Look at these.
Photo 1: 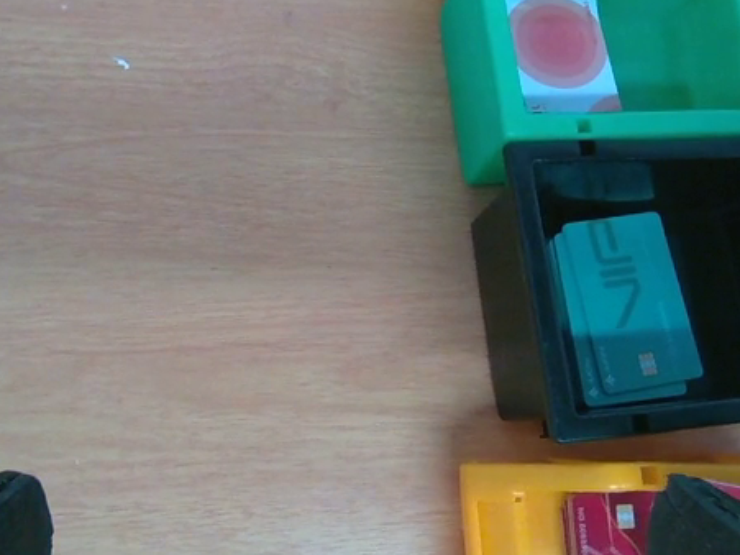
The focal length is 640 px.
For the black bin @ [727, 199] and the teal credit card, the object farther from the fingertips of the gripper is the black bin.
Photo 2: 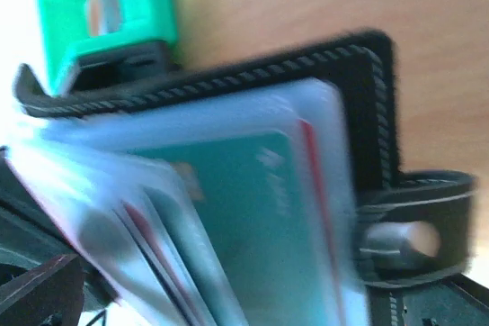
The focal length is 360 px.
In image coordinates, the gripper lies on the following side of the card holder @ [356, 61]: left.
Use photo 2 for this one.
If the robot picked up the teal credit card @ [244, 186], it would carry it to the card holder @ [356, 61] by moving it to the right in the frame.
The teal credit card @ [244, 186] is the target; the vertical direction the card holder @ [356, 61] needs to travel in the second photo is down.
